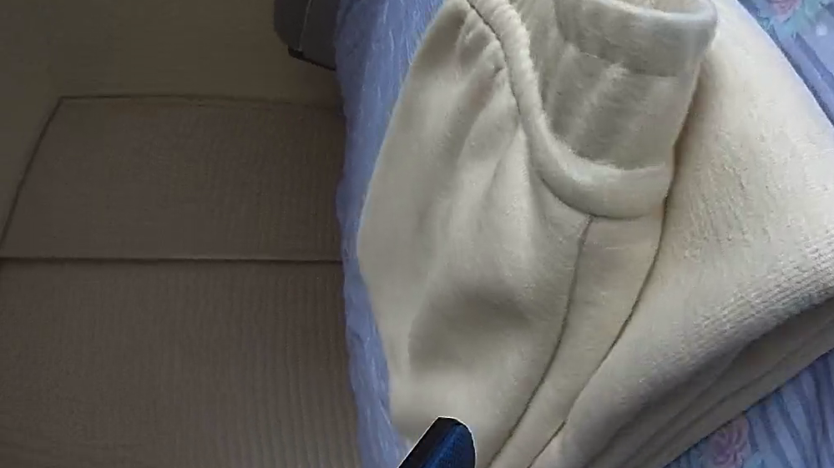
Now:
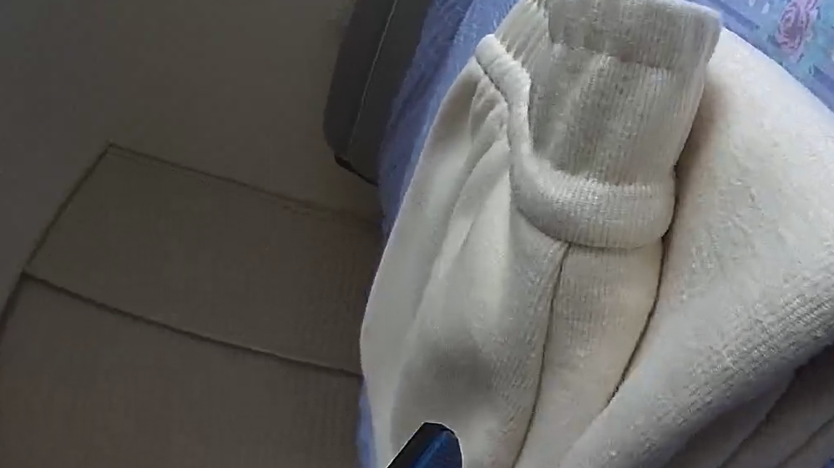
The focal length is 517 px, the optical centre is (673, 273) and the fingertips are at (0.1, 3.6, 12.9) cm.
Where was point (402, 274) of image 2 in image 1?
[399, 192]
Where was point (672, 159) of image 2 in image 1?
[674, 139]
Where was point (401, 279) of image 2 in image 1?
[398, 197]
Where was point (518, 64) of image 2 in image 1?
[507, 1]
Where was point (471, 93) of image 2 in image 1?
[457, 24]
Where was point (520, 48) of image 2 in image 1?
out of view
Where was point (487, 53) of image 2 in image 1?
out of view
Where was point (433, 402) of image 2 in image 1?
[462, 327]
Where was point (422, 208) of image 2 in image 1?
[413, 128]
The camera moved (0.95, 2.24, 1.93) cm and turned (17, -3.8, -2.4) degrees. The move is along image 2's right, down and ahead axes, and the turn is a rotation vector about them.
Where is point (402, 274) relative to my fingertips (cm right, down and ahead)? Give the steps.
In image 1: (399, 192)
Lens distortion: too large to triangulate
Estimated depth ~ 22.1 cm
Right of the camera ~ -12.8 cm
Down from the camera ~ 0.1 cm
Offset = (right, down, depth) - fingertips = (-12.8, 0.1, 22.1) - (0.1, 3.6, 12.9) = (-12.9, -3.5, 9.2) cm
Between the fingers? no
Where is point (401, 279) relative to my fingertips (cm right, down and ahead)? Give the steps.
In image 1: (398, 197)
Lens distortion: too large to triangulate
Estimated depth ~ 22.2 cm
Right of the camera ~ -13.0 cm
Down from the camera ~ 0.3 cm
Offset = (right, down, depth) - fingertips = (-13.0, 0.3, 22.2) - (0.1, 3.6, 12.9) = (-13.1, -3.3, 9.3) cm
Between the fingers? no
